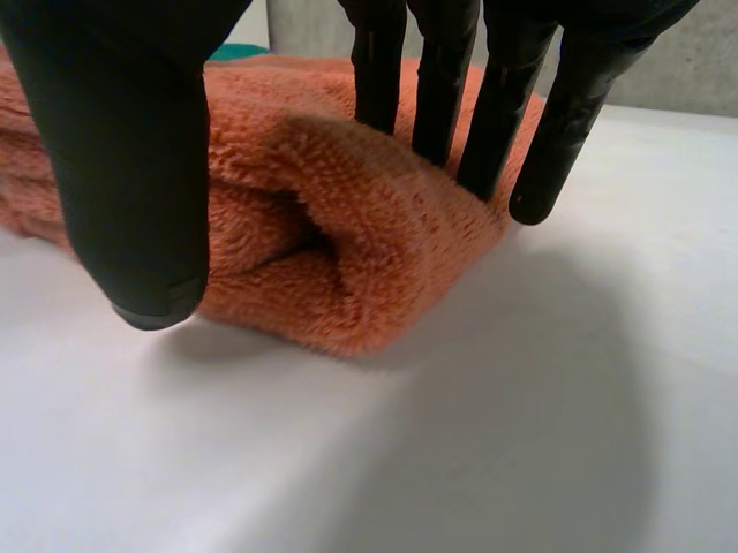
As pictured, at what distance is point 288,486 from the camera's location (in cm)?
8.6

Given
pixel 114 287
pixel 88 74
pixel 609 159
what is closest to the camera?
pixel 88 74

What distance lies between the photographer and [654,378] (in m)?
0.11

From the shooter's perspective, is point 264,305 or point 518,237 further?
point 518,237

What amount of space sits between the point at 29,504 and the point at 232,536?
0.04 meters

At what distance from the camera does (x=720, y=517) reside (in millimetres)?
80

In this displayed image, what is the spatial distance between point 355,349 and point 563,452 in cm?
5.1

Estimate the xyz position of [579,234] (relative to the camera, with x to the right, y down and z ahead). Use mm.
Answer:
(85, -15, 180)

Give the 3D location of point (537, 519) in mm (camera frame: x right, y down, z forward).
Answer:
(32, 45, 82)

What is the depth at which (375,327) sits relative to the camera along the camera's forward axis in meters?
0.11

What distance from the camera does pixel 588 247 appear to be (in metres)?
0.17

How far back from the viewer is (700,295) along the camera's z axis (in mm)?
141

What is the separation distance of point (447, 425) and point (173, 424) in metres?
0.06

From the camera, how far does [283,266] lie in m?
0.12

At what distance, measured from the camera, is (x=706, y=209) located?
0.21 meters

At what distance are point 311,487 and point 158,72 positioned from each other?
0.244 feet

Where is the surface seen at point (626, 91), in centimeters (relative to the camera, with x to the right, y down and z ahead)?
(32.2, -22.3, 55.3)

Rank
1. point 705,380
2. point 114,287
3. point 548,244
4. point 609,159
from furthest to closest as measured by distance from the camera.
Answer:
point 609,159 → point 548,244 → point 705,380 → point 114,287

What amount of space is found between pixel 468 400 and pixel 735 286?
4.26 inches

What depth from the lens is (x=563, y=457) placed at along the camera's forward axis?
91 millimetres

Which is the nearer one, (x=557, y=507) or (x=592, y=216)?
(x=557, y=507)

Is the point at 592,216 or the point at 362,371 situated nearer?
the point at 362,371

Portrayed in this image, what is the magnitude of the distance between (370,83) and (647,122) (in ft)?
1.24
